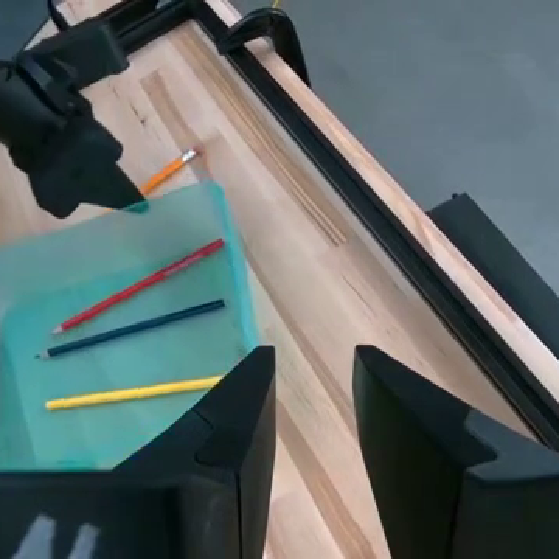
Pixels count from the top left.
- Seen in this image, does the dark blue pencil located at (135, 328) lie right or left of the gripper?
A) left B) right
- A
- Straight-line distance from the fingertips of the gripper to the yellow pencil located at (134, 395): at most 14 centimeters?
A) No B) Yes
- A
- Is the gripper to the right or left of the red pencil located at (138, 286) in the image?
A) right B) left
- A
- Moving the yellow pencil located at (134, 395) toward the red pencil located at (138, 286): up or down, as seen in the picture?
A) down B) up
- B
